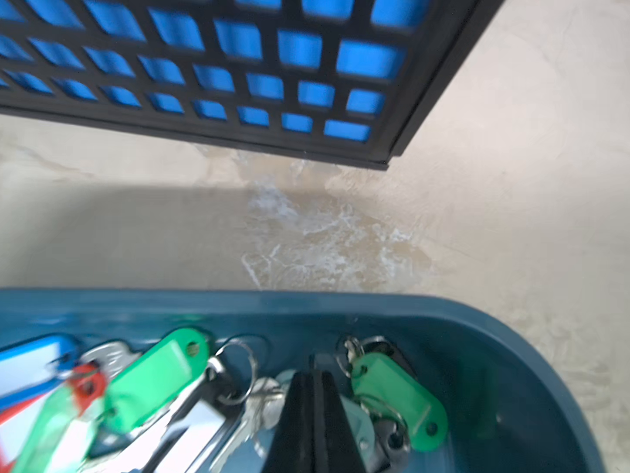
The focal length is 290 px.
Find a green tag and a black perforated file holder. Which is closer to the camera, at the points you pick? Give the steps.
Green tag: at (385, 388), depth ~ 13.3 cm
Black perforated file holder: at (286, 65), depth ~ 10.9 cm
Depths: 10.9 < 13.3
Closer: black perforated file holder
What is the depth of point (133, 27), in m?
0.102
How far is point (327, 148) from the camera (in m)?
0.158
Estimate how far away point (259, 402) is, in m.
0.133
